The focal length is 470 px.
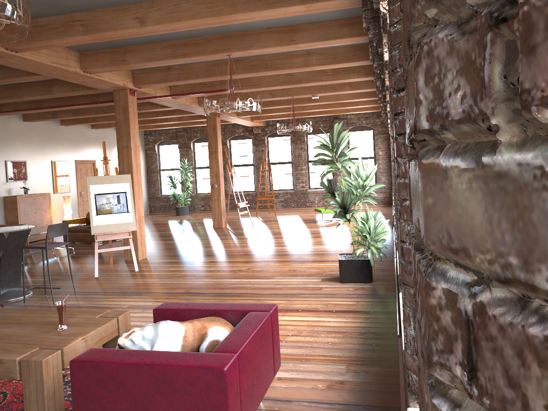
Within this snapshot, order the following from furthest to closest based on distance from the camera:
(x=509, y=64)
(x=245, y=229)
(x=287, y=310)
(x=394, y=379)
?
(x=245, y=229)
(x=287, y=310)
(x=394, y=379)
(x=509, y=64)

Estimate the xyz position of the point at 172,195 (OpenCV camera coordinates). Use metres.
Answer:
(-3.75, 0.44, 17.52)

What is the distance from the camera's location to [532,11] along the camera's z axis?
0.69 ft

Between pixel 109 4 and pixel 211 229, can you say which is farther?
pixel 211 229

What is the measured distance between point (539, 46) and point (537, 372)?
0.15m

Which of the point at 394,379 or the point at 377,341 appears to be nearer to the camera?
the point at 394,379

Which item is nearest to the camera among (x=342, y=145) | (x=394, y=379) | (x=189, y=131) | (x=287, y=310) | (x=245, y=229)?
(x=394, y=379)

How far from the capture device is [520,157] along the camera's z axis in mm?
221

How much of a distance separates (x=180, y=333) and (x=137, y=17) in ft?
11.9

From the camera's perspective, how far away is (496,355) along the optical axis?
243 mm

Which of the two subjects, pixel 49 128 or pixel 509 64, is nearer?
pixel 509 64

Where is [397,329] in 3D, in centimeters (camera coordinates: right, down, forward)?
(87, 102, 332)

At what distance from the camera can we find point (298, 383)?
11.0ft

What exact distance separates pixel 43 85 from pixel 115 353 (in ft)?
25.3

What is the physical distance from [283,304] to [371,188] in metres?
1.78

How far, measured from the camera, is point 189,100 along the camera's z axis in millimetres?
10730

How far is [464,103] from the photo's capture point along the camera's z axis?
0.83ft

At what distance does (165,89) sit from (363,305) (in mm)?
6374

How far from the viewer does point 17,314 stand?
3.52m

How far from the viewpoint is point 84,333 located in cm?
301

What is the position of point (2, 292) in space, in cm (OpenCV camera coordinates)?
(-358, 144, 626)

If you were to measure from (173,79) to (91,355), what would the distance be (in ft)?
20.9

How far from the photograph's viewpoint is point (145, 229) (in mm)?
13516
